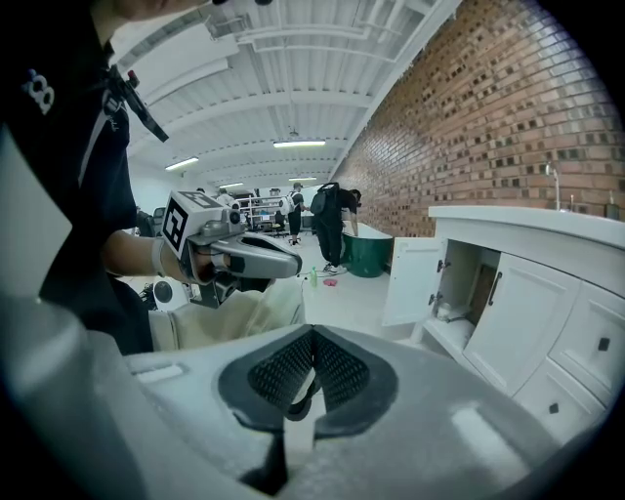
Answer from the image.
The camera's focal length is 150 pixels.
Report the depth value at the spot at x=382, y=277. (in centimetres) Close to 182.8 cm.
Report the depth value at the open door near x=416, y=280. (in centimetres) Close to 59.8 cm.
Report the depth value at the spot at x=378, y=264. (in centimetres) Close to 183.4 cm.
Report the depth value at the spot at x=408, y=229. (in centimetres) Close to 146.1 cm.
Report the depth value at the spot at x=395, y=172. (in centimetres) Close to 157.4 cm.
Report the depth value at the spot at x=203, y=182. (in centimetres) Close to 489.1 cm.
